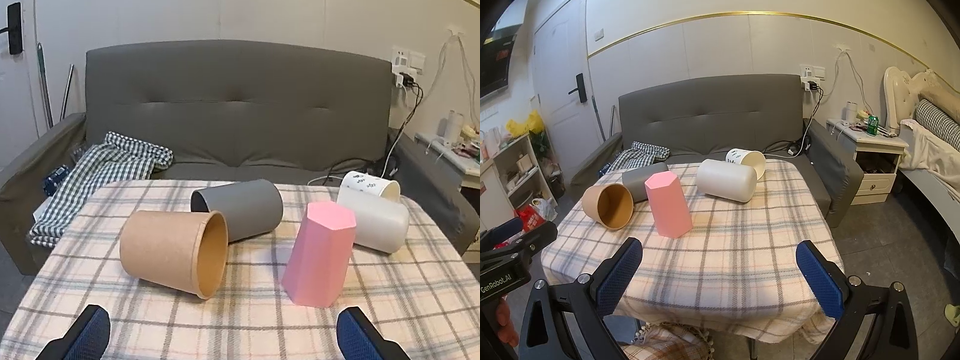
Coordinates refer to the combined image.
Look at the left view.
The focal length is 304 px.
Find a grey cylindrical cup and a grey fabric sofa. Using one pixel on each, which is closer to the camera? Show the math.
Grey cylindrical cup: pixel (238, 210), depth ≈ 35.1 cm
Grey fabric sofa: pixel (235, 110), depth ≈ 100.2 cm
Compare the depths: 35.1 < 100.2
Closer: grey cylindrical cup
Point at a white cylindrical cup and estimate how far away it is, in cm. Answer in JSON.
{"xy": [373, 218], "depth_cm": 34.6}
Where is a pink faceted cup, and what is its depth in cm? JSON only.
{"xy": [318, 261], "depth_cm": 27.1}
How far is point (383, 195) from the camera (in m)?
0.396
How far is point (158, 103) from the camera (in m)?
1.007
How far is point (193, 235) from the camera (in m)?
0.265
